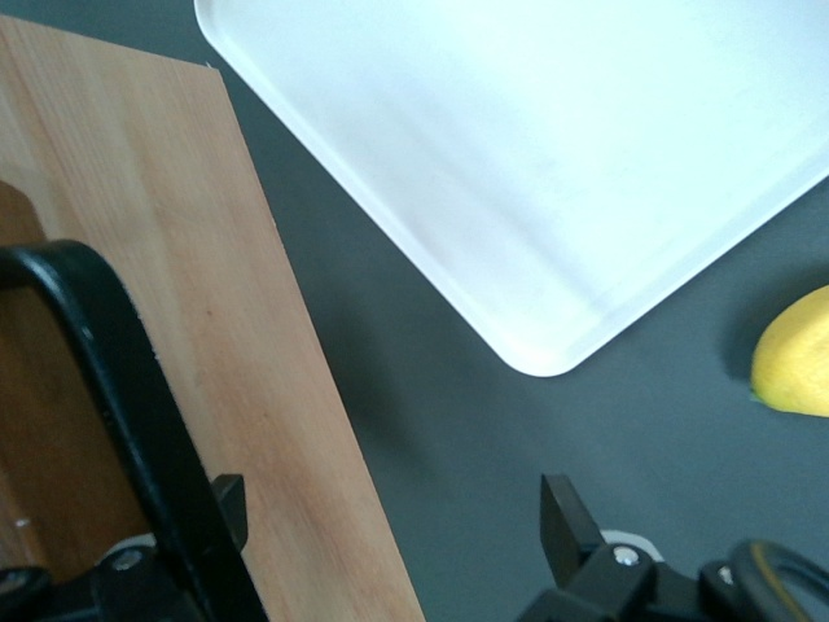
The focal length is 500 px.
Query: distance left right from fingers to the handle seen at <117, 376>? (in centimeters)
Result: Probably 5.0 cm left.
